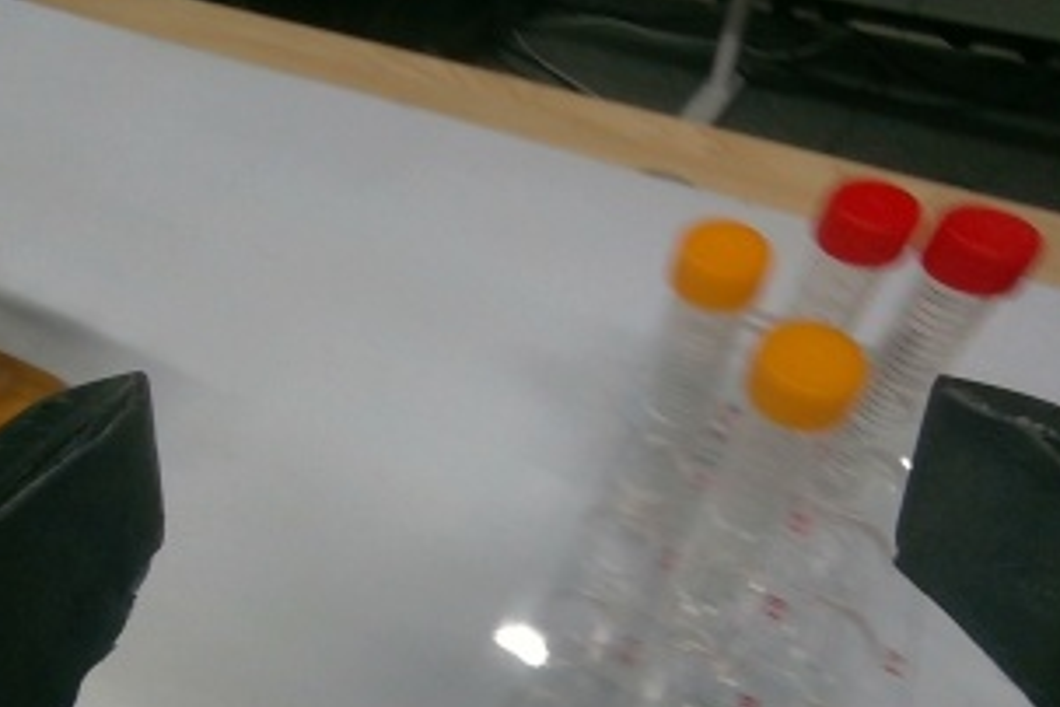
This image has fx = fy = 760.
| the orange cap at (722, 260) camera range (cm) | 16.4 |
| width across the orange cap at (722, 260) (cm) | 2.0 |
